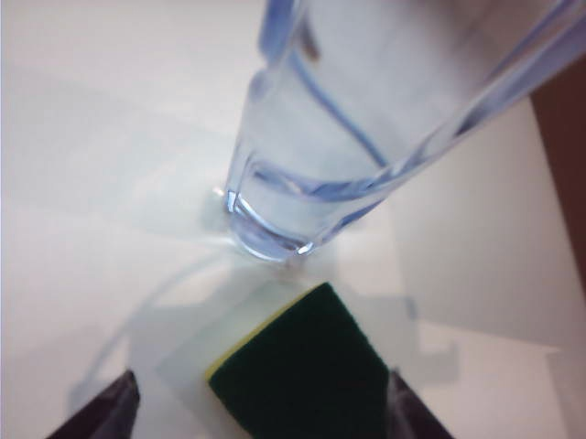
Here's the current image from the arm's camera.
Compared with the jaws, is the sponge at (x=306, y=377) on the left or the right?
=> For the sponge at (x=306, y=377), it's right.
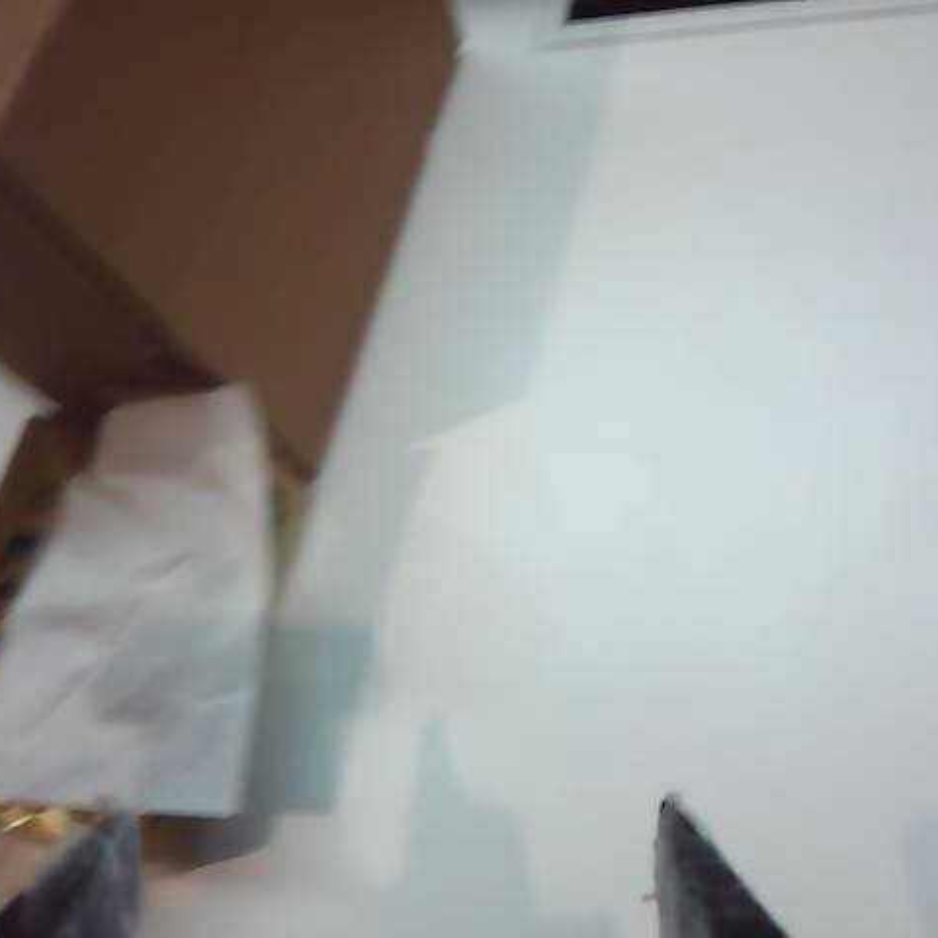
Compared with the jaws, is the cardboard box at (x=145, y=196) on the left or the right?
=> For the cardboard box at (x=145, y=196), it's left.
